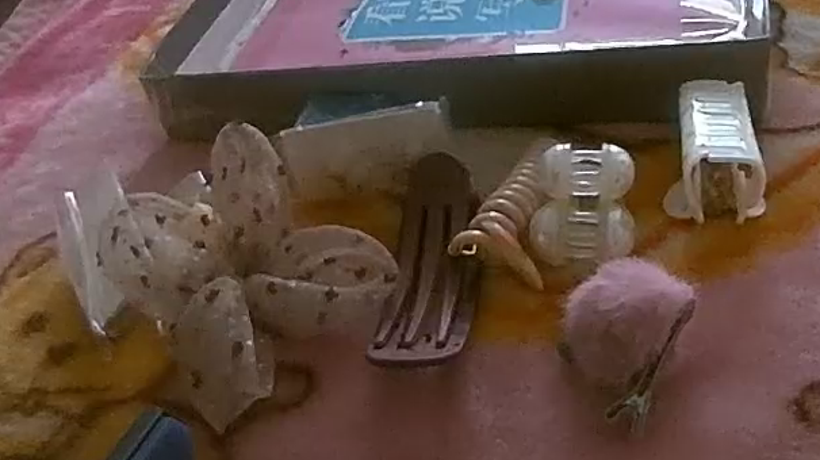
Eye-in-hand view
Suppose a toss meant for the patterned bow hit the brown hair clip located at column 425, row 283 instead. Did it go wide to the left or right of the target, as seen by the camera?
right
Is the pink pom-pom clip located at column 625, row 324's center x pixel coordinate less than the brown hair clip located at column 425, row 283's?
no
With pixel columns counted from the left edge, is the centre column minus the patterned bow's column positive or negative?
positive
When the spiral clip located at column 505, row 217 is spotted after the ridged cream clip located at column 713, row 144 during a straight side-to-side glance across the photo, toward which side, right or left, is the glance moving?
left
